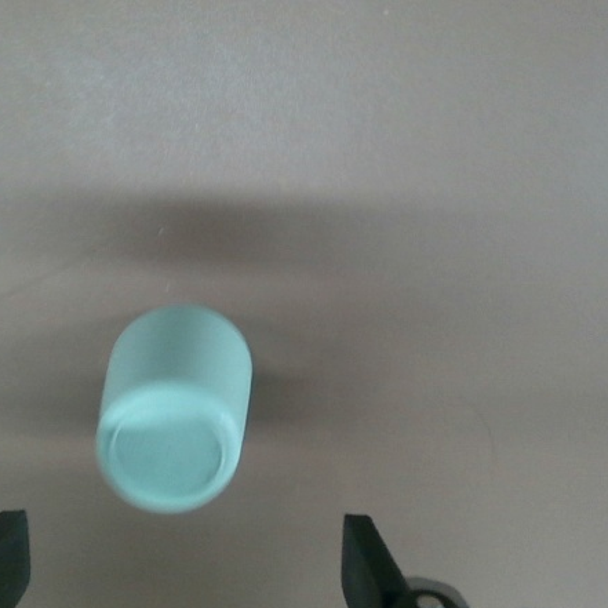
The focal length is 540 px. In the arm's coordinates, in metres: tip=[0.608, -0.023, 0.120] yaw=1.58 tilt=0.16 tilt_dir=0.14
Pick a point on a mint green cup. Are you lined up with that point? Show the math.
Mint green cup: at (175, 408)
Spot straight below the gripper: (195, 456)
Offset right in the image ≈ -0.007 m
Offset up in the image ≈ 0.020 m
Image right, in the arm's axes = (cos(yaw), sin(yaw)) = (cos(1.58), sin(1.58)) = (-0.009, 1.000)
Image up, in the arm's axes = (-sin(yaw), cos(yaw)) = (-1.000, -0.009)
Move = offset right × image right + offset up × image up = -0.007 × (-0.009, 1.000) + 0.020 × (-1.000, -0.009) = (-0.020, -0.007) m
New position = tip + move = (0.608, -0.023) + (-0.020, -0.007) = (0.588, -0.030) m
Length of the move = √((-0.020)² + (-0.007)²) = 0.021 m
Lined up (within 0.02 m)? 0.021 ≥ 0.02, so no
